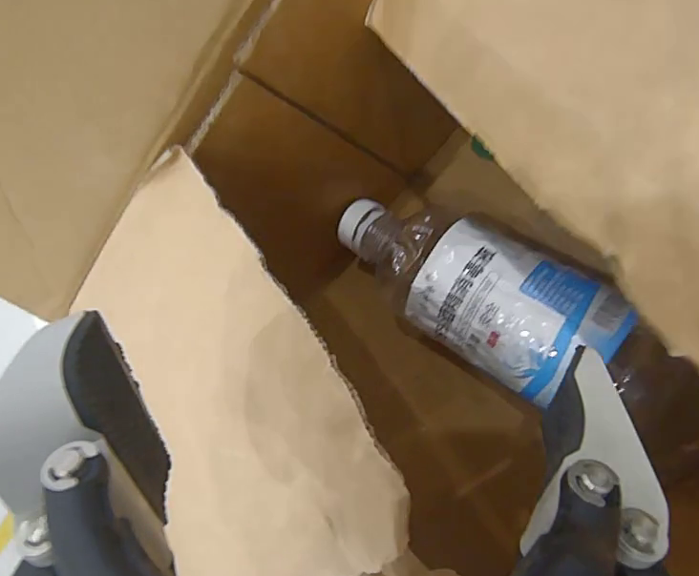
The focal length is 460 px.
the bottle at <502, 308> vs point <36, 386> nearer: Point <36, 386>
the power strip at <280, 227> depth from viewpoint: No power strip visible
